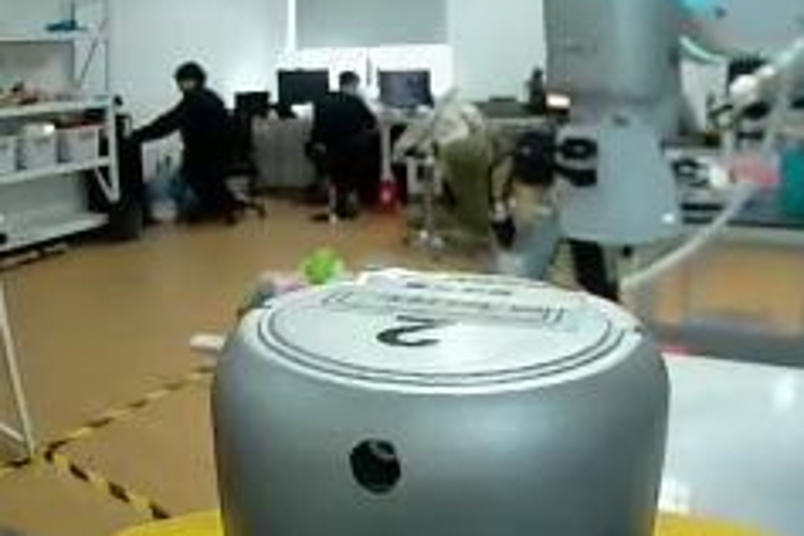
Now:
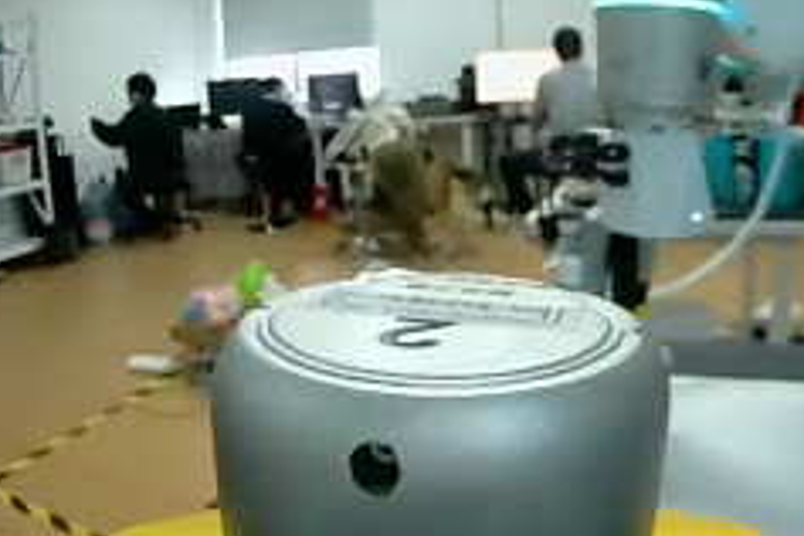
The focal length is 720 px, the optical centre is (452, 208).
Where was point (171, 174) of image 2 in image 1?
[239, 159]
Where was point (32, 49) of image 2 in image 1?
[105, 28]
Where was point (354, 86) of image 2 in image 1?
[425, 83]
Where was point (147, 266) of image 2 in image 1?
[209, 248]
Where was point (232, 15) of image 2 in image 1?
[306, 5]
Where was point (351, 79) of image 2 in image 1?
[422, 76]
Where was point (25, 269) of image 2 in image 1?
[88, 244]
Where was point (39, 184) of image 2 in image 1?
[105, 162]
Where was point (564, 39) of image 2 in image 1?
hidden
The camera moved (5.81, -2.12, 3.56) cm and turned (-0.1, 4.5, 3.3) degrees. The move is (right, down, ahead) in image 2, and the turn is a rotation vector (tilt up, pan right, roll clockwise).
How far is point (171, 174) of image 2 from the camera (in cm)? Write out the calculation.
In image 1: (239, 159)
Lens distortion: too large to triangulate
Estimated depth ≈ 515.9 cm
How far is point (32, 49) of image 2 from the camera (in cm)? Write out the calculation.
In image 1: (105, 28)
Lens distortion: too large to triangulate
Estimated depth ≈ 432.6 cm
